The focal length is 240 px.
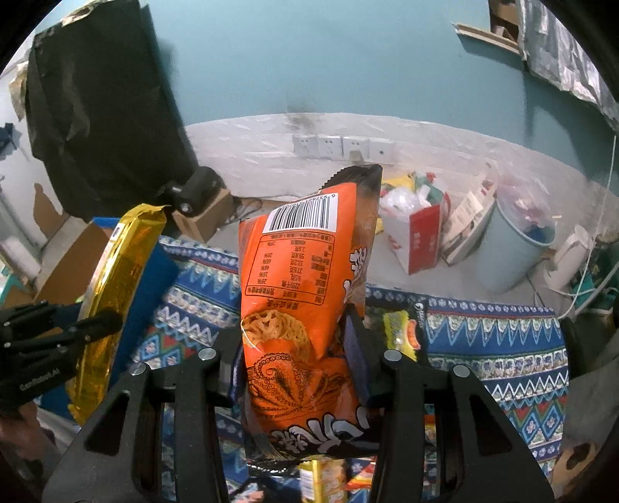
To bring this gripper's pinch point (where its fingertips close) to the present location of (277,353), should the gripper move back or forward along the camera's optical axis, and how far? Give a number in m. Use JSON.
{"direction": "back", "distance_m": 0.047}

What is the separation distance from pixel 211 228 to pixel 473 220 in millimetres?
976

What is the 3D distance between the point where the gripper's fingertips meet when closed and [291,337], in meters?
0.043

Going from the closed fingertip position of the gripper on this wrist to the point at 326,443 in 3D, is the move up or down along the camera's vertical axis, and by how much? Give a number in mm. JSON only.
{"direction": "down", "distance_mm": 36}

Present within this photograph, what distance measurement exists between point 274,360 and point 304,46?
0.749 meters

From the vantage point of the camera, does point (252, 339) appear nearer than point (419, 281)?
Yes

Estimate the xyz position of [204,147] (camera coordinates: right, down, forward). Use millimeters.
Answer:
(-410, -444, 903)

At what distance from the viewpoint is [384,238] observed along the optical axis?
825mm

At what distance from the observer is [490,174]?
19.98 inches

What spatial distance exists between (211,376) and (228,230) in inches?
37.89

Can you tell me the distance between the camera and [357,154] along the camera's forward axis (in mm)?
717

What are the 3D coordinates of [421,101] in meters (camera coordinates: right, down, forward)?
(0.339, -0.416, 0.507)

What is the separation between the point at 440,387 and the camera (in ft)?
0.197

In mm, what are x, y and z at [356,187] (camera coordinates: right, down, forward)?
(28, -31, 112)

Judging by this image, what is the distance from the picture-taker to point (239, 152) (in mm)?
873

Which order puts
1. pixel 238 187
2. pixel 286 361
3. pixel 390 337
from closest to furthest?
pixel 286 361 < pixel 390 337 < pixel 238 187

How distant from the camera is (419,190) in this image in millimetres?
603

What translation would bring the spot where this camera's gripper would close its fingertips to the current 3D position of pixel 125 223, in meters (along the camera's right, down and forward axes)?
(-0.147, -0.060, 0.032)

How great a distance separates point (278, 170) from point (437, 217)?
1.960ft

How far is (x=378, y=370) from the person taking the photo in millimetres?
70

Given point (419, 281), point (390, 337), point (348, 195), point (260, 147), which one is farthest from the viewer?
point (260, 147)

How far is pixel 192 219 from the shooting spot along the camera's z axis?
35.04 inches

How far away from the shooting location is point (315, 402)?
0.076 m

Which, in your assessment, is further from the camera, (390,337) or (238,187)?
(238,187)

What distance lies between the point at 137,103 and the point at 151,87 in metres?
0.095

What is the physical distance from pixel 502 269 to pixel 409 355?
0.610 metres

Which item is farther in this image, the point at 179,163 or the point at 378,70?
the point at 179,163
